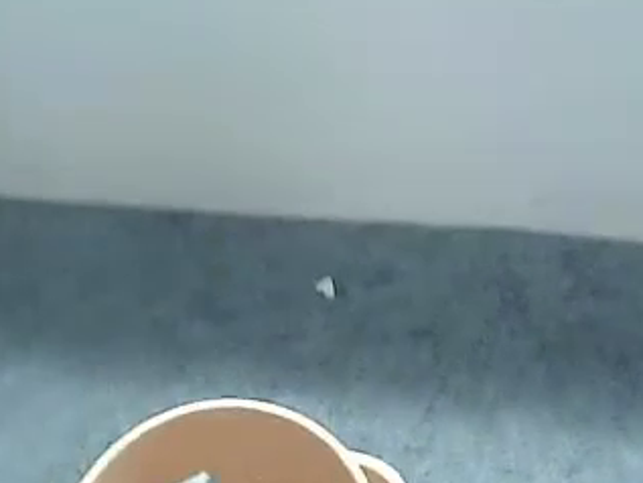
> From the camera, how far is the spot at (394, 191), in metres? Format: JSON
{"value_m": 0.470}
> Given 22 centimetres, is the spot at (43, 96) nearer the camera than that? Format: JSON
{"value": false}
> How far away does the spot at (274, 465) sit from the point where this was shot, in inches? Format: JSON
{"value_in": 8.6}
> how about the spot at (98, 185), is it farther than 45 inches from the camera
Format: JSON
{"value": false}
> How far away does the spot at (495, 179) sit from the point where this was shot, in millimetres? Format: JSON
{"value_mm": 451}
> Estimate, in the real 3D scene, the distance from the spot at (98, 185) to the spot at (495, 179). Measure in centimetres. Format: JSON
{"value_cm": 21.7}
